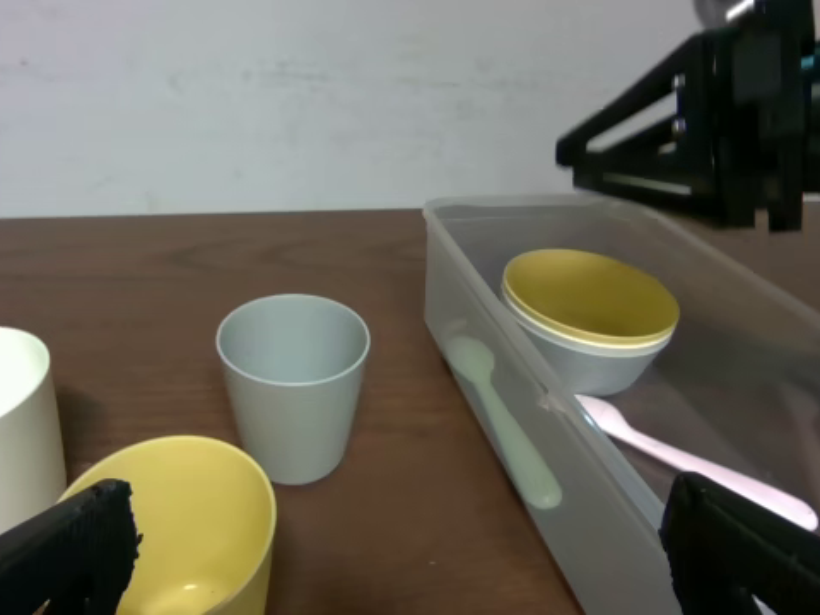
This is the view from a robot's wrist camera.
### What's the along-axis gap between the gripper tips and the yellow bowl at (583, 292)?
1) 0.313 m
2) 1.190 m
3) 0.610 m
1

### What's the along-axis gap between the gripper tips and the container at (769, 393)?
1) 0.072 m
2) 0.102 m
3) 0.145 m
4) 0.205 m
4

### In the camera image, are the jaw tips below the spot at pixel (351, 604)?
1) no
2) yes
1

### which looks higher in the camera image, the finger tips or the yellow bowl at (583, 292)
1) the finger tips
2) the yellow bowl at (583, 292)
2

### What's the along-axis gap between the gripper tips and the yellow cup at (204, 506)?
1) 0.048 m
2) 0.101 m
2

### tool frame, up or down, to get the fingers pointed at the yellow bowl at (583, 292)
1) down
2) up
1

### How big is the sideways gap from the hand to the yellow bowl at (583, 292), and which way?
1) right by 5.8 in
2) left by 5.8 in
1

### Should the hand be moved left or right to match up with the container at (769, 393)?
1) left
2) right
2

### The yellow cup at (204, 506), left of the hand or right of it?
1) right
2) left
2

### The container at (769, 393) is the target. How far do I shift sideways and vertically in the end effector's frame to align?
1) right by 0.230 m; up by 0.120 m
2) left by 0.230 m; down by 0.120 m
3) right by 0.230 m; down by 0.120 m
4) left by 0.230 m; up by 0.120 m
3

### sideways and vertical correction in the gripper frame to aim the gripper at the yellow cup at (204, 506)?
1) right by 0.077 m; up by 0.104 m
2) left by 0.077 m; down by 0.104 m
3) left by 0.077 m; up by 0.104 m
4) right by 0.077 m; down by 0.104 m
2

